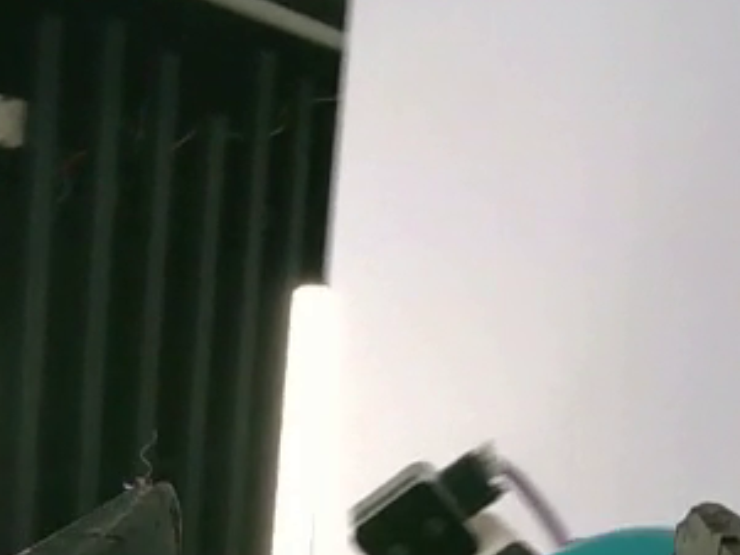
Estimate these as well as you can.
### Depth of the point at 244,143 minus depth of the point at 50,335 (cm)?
Roughly 34.1 cm.

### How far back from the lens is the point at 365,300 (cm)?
The depth is 100.0 cm.

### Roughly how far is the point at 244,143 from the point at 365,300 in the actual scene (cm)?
Looks like 154.0 cm.

